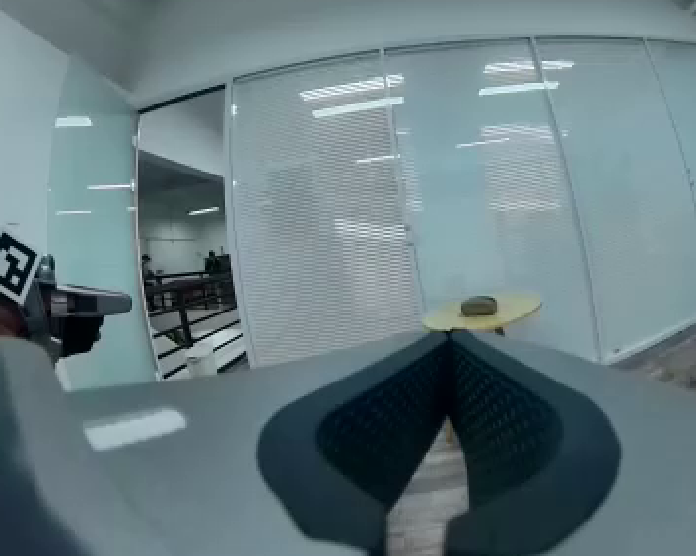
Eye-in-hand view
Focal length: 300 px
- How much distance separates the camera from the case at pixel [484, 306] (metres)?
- Around 1.25m.
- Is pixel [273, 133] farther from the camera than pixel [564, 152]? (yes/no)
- Yes.
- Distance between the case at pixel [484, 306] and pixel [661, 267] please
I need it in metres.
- Around 1.53m.
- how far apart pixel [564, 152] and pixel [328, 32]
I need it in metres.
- Around 1.87m.
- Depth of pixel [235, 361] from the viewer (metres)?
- Around 3.17m.
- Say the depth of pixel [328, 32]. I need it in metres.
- Around 1.68m.
